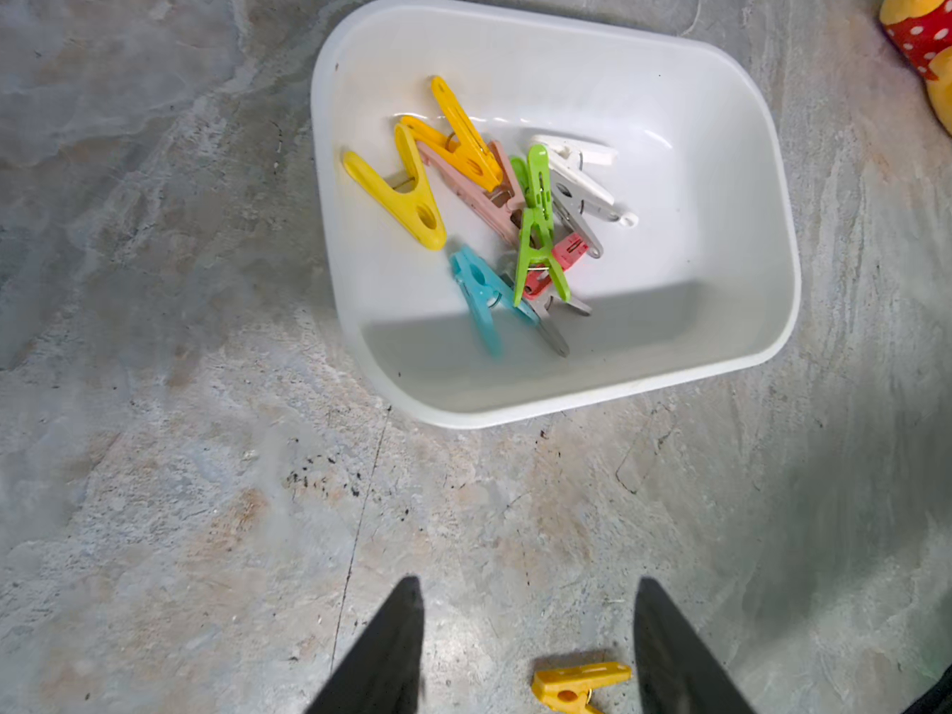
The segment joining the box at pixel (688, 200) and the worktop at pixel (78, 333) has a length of 0.331 metres.
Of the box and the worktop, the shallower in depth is the worktop.
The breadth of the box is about 0.167 metres.
